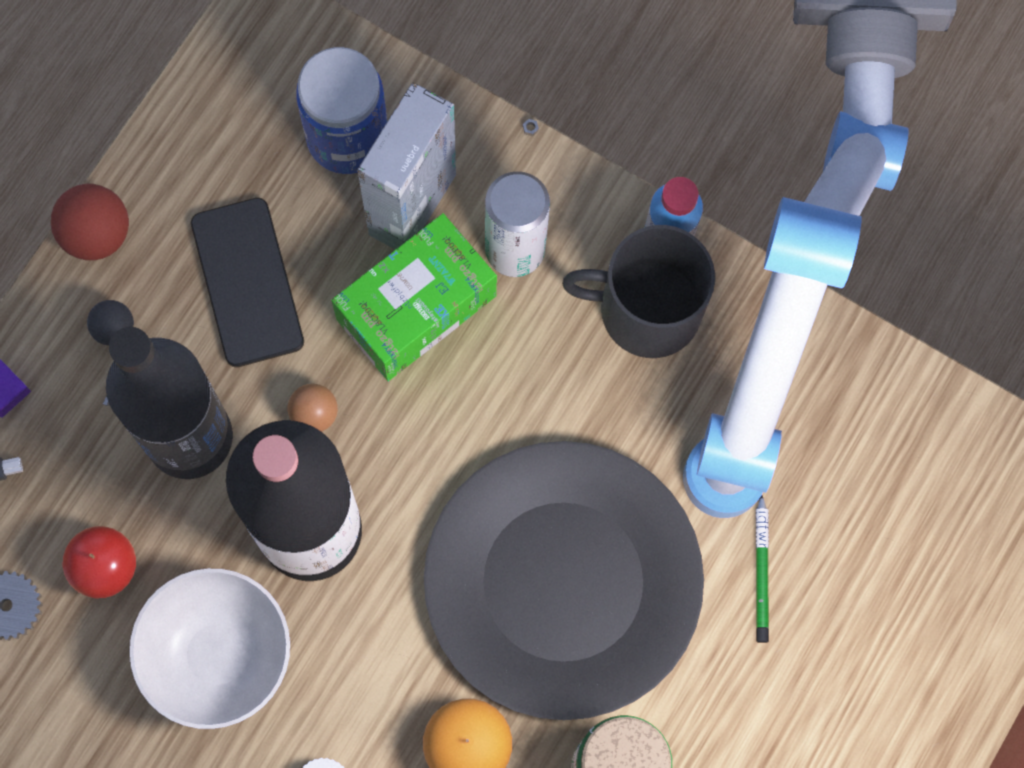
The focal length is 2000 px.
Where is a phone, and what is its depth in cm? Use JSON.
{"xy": [247, 282], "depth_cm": 175.1}
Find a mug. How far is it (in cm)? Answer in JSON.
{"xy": [651, 290], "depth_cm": 175.9}
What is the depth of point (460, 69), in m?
2.500
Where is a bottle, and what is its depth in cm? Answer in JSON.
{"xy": [295, 499], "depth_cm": 144.3}
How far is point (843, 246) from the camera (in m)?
1.400
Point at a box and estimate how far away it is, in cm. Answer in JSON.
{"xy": [415, 297], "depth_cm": 169.0}
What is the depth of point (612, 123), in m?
2.486
